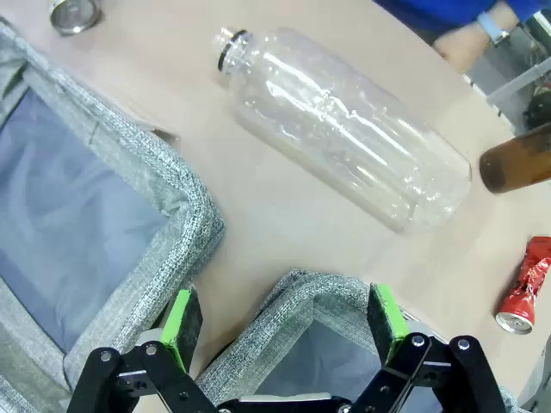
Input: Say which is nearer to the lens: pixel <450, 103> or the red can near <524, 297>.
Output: red can near <524, 297>
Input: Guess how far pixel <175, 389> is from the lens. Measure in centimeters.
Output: 7.6
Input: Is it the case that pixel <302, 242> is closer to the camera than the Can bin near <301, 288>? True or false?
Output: false
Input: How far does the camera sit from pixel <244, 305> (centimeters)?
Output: 24.8
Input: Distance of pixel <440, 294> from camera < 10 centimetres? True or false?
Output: false
